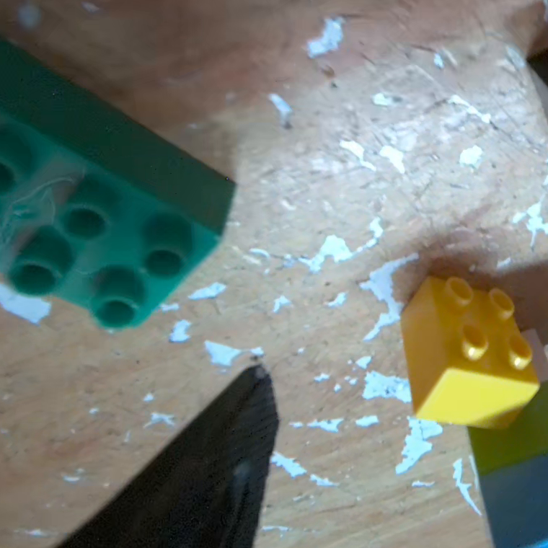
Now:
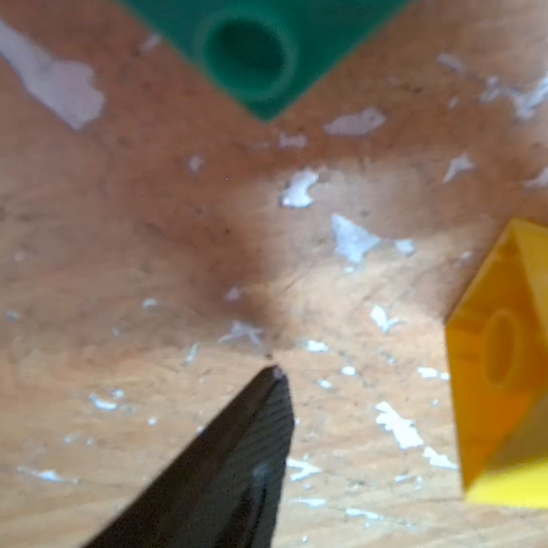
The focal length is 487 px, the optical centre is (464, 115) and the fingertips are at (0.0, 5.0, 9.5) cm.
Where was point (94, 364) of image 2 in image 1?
[61, 454]
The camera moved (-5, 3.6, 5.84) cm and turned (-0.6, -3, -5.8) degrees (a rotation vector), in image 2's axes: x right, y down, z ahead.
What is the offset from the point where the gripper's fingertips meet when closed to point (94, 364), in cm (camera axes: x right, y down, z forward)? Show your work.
Match in image 1: (61, 454)
Lens distortion: small, but non-square pixels can throw off triangulation
Depth: about 9.6 cm
Right of the camera: about -7.4 cm
Down from the camera: about 4.6 cm
Offset = (right, down, depth) - fingertips = (-7.4, 4.6, 9.6) - (0.0, 5.0, 9.5) = (-7.4, -0.4, 0.1) cm
If I closed now, would that point be between the fingertips? no
